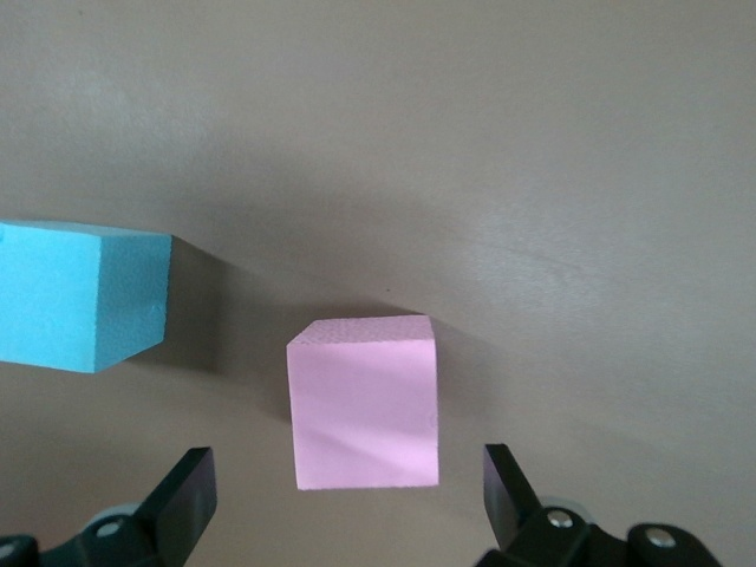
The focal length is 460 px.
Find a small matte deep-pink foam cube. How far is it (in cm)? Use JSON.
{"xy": [360, 372], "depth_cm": 18.0}
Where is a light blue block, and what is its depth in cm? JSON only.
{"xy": [83, 286], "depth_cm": 18.5}
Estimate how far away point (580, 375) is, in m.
0.24
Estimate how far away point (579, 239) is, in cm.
23.4
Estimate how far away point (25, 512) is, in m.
0.26
